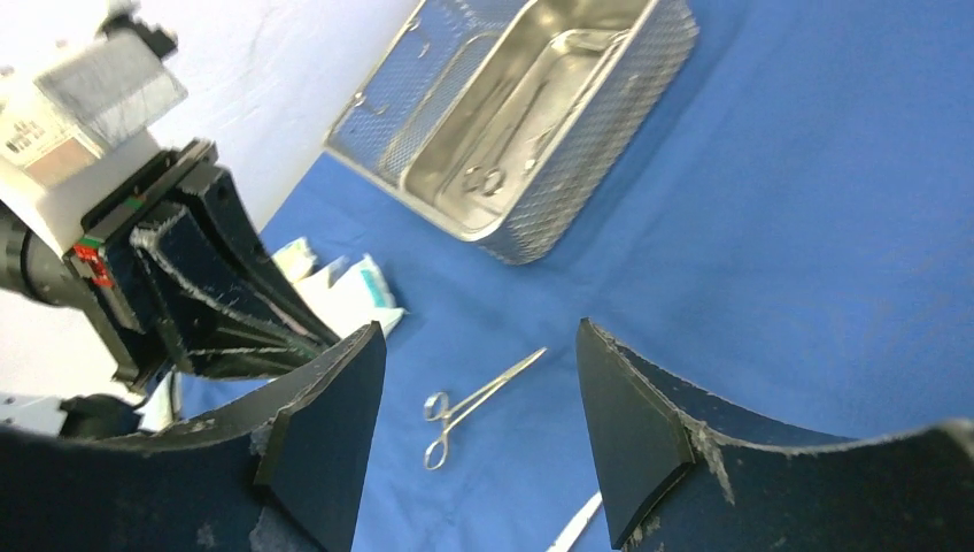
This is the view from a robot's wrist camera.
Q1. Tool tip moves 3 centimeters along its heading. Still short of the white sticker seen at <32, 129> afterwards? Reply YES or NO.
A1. YES

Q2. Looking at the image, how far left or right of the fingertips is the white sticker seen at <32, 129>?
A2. left: 5.3 inches

